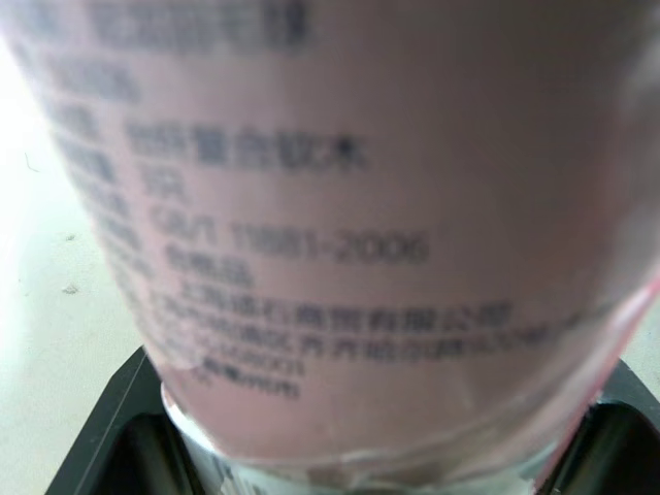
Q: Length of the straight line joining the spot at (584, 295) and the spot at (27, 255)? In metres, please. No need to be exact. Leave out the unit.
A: 0.16
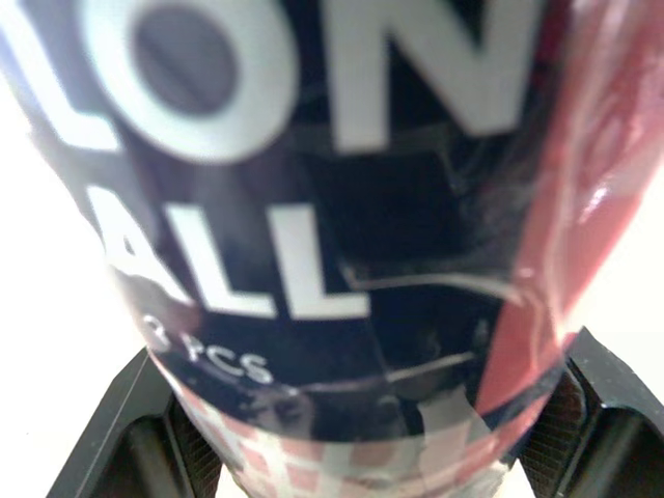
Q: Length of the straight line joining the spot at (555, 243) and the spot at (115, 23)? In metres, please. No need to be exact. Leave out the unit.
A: 0.05
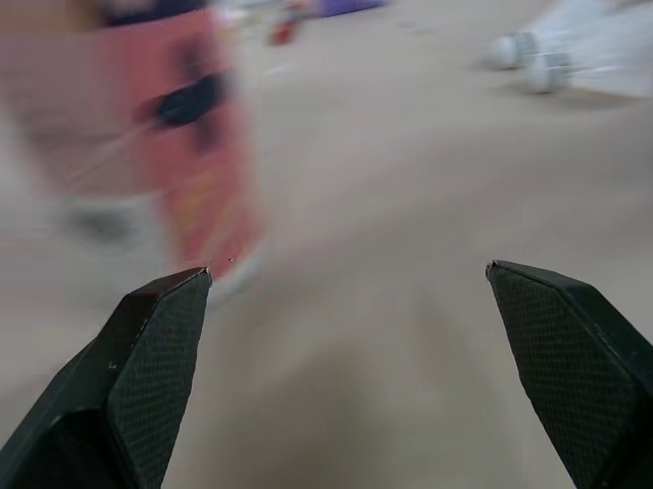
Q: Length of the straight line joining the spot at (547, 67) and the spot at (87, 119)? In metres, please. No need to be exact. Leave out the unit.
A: 0.30
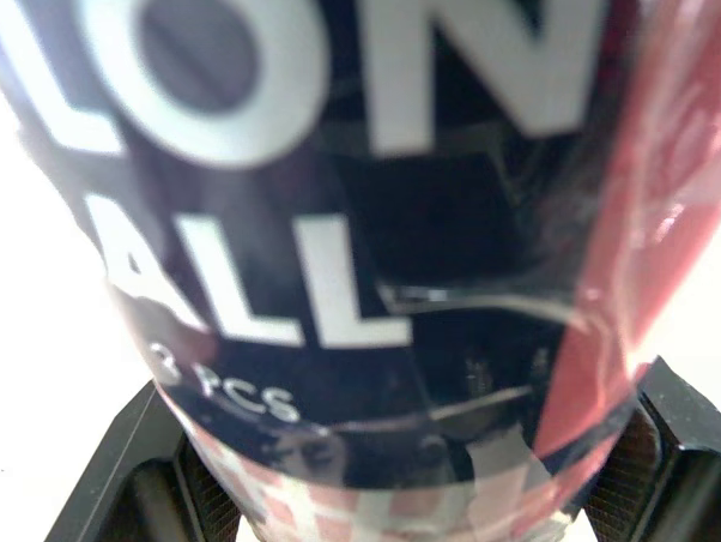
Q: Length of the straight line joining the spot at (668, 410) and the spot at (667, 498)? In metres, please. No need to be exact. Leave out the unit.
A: 0.01
